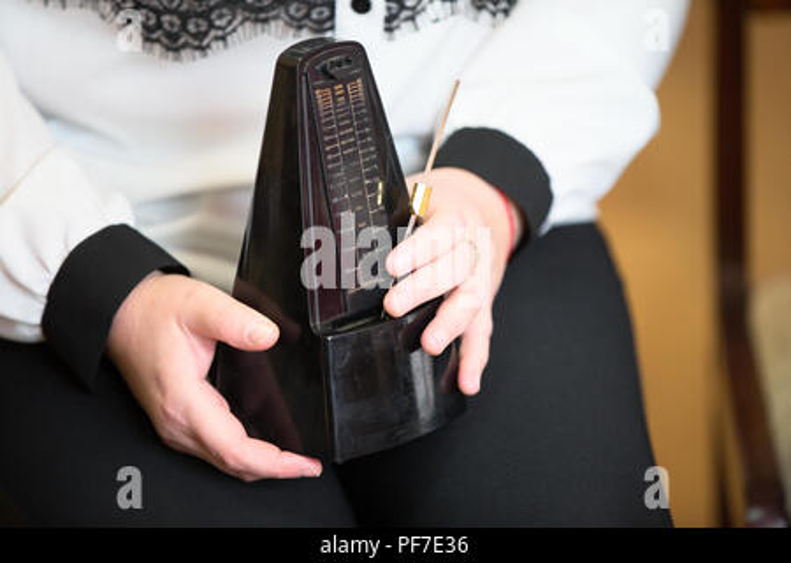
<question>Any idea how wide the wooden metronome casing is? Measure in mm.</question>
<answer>Around 101 millimeters, I'd say.</answer>
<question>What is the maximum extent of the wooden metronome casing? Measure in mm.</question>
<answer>My estimate is 212 millimeters.</answer>
